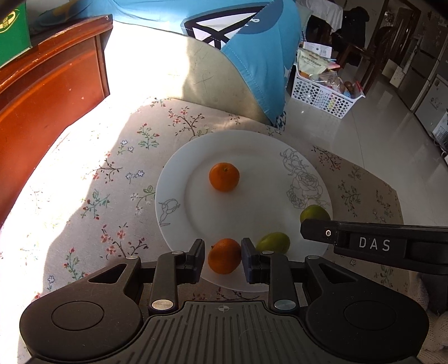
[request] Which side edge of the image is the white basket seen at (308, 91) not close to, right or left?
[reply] left
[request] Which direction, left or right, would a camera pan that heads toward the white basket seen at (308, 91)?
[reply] right
